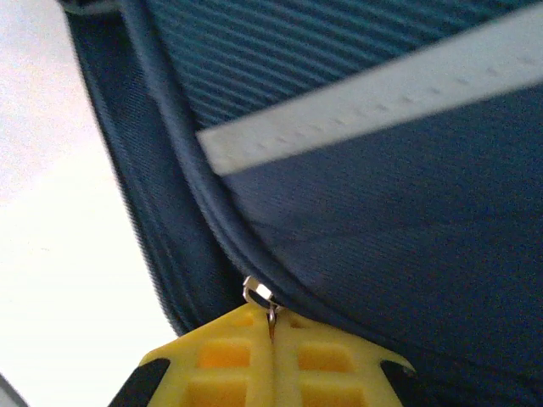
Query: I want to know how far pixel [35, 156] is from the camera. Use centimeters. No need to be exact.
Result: Depth: 18 centimeters.
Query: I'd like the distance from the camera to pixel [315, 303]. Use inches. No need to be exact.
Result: Looks like 3 inches.
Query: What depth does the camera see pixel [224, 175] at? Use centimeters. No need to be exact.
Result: Close to 8 centimeters.
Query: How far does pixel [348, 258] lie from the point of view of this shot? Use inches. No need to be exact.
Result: It's about 3 inches away.
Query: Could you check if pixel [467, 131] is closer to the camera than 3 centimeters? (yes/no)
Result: No
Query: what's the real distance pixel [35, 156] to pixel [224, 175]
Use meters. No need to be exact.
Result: Straight line: 0.16 meters.
